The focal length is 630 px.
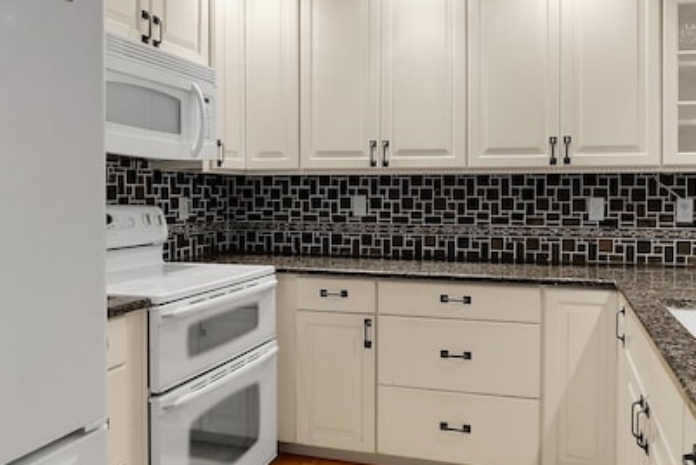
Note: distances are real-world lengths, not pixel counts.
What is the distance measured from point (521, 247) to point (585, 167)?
1.83 ft

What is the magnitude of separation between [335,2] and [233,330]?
1599mm

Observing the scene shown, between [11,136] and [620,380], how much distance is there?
203 cm

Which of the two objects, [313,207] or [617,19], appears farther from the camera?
[313,207]

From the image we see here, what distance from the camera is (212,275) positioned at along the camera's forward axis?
2440 mm

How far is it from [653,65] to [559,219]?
2.70 ft

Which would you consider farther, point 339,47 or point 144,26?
point 339,47

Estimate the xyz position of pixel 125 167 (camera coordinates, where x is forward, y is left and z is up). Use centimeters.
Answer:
(274, 94, 28)

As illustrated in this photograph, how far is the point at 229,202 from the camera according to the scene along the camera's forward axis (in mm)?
3534

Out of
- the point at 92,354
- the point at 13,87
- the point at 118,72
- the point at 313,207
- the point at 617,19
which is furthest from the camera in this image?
the point at 313,207

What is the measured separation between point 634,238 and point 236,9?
7.16 ft

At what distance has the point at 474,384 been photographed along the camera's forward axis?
2593 mm

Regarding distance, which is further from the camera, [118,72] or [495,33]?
[495,33]

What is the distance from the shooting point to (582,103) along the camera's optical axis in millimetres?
2600

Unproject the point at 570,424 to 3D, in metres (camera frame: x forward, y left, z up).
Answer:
(2.48, -0.88, -0.75)

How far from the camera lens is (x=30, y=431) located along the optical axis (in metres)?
1.24

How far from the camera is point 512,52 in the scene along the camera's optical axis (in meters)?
2.68

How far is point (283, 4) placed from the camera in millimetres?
3038

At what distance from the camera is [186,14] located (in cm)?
265

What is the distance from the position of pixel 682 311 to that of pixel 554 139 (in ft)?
3.40

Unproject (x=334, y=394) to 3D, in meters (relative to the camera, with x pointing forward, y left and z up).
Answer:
(2.80, 0.05, -0.70)

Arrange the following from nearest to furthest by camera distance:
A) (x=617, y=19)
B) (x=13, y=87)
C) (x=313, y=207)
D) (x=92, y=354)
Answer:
(x=13, y=87) → (x=92, y=354) → (x=617, y=19) → (x=313, y=207)

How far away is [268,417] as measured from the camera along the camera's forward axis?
2.73m
